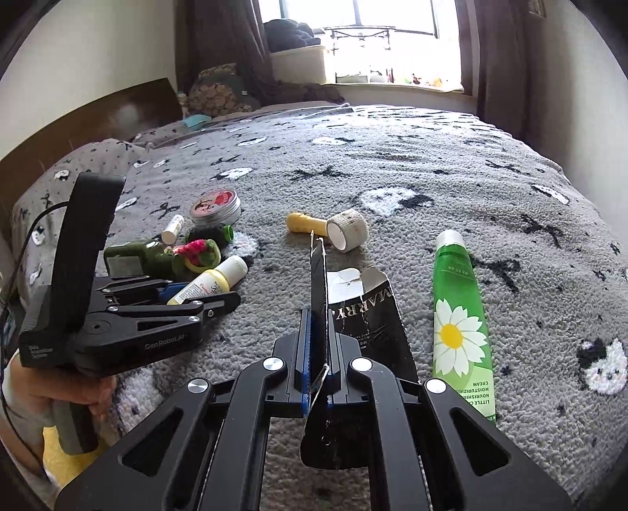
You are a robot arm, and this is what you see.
> So the gripper opens to 20 mm. Is the tape roll at <347, 229> narrow enough for it? Yes or no?
no
> If the tape roll at <347, 229> stays put, which way does the green hand cream tube at <461, 332> go to reach it, right or left?
left
> Which is it for the tape roll at <347, 229> to reach the green hand cream tube at <461, 332>: farther from the camera, or closer to it?
closer
> To put the green hand cream tube at <461, 332> at the tape roll at <347, 229>, which way in the frame must it move? Answer with up or down.
up
